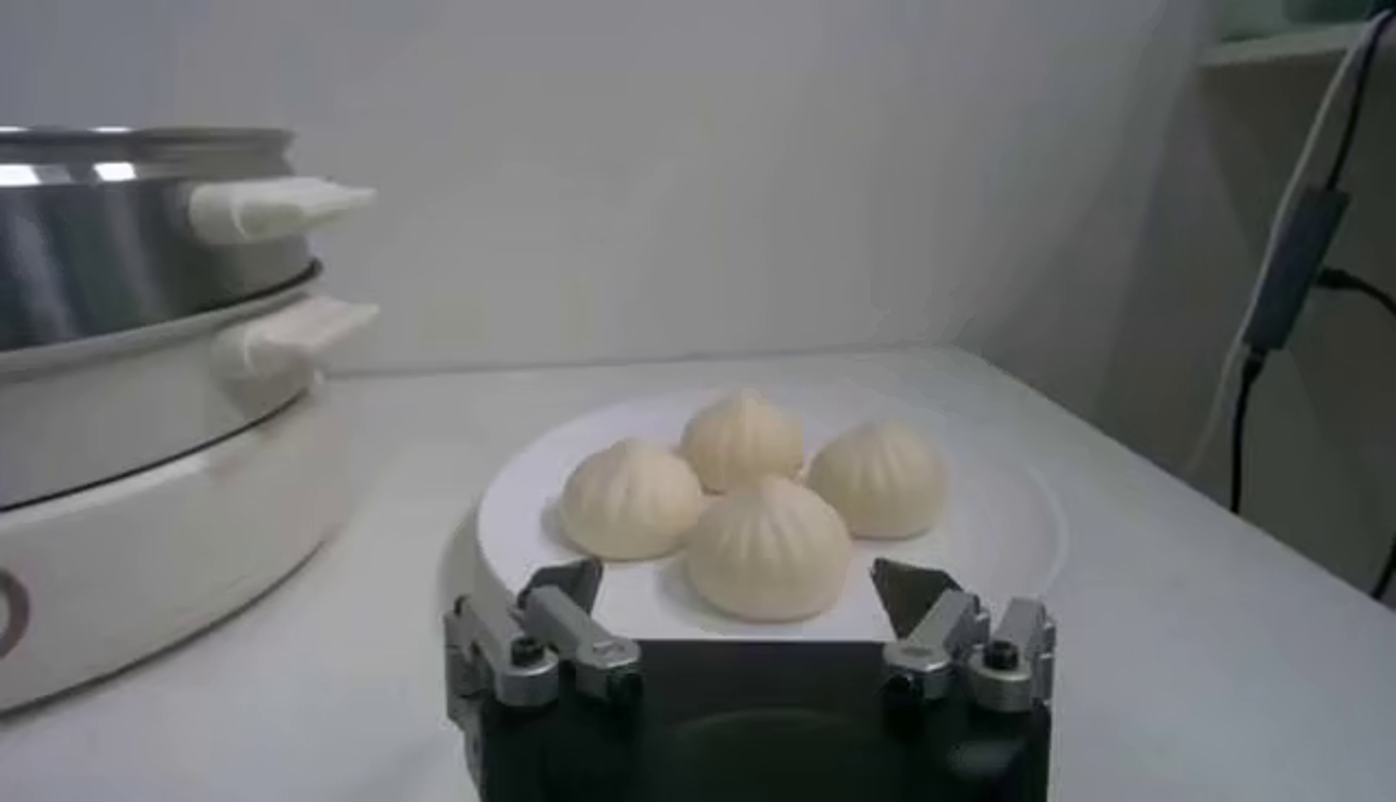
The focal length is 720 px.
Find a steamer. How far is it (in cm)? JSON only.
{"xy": [129, 391], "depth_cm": 29.0}
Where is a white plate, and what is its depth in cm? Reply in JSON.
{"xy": [993, 535], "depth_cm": 38.4}
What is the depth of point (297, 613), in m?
0.350
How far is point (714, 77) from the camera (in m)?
0.622
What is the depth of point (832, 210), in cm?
67.8
